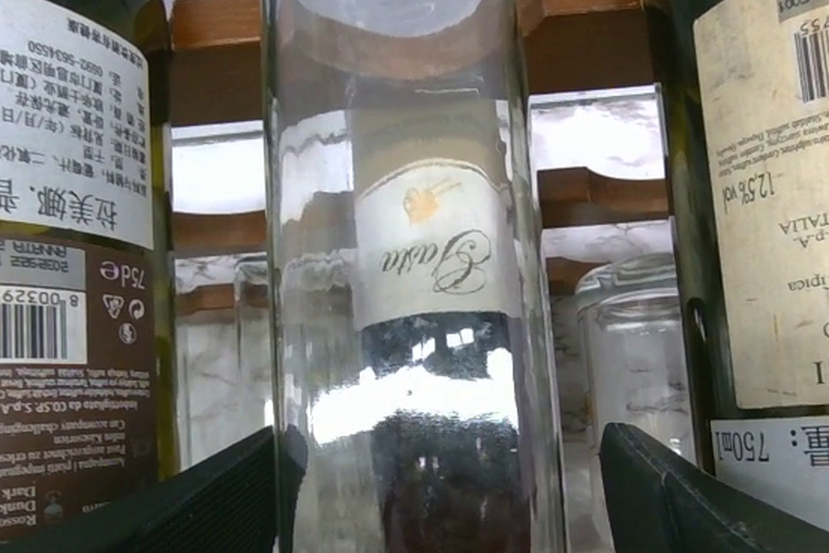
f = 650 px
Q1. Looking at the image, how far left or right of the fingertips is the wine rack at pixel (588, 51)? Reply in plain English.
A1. Best guess: 3.8 cm right.

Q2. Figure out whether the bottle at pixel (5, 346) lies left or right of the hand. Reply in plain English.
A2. I'd say left.

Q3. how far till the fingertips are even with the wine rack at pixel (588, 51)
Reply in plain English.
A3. 9.3 cm ahead.

